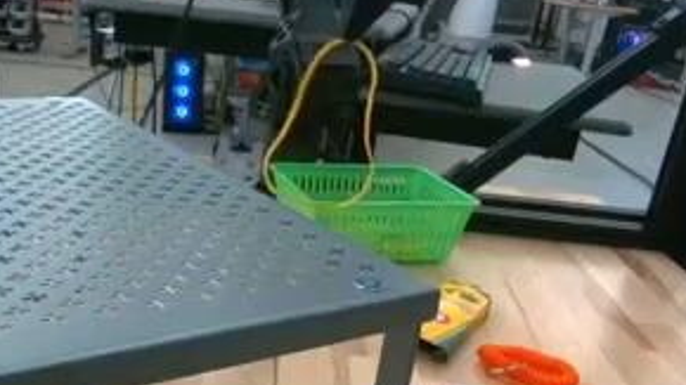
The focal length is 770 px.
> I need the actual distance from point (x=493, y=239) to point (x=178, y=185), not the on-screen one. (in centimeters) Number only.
49.1
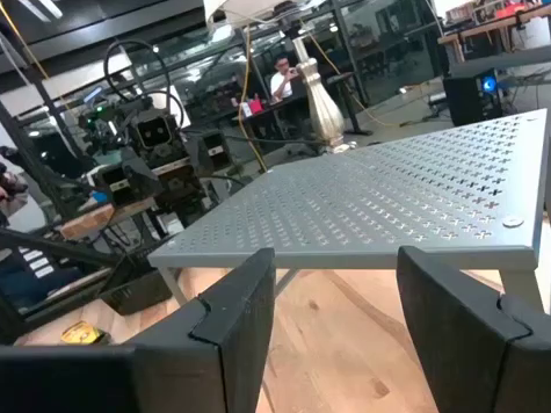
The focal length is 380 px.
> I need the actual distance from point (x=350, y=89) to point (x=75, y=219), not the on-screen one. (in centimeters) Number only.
305.9
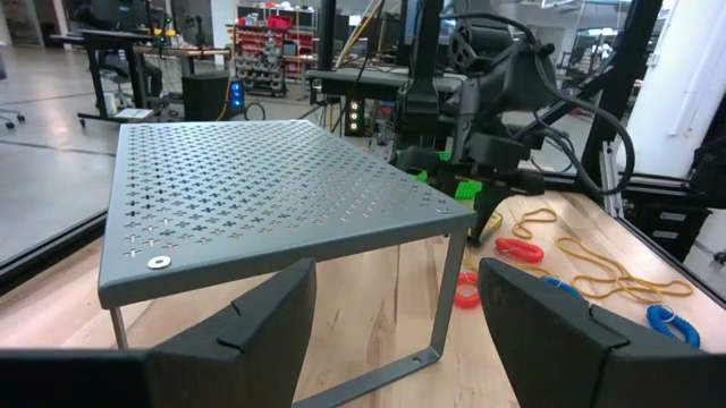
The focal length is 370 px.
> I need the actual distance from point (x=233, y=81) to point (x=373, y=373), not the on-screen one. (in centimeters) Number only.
383.7
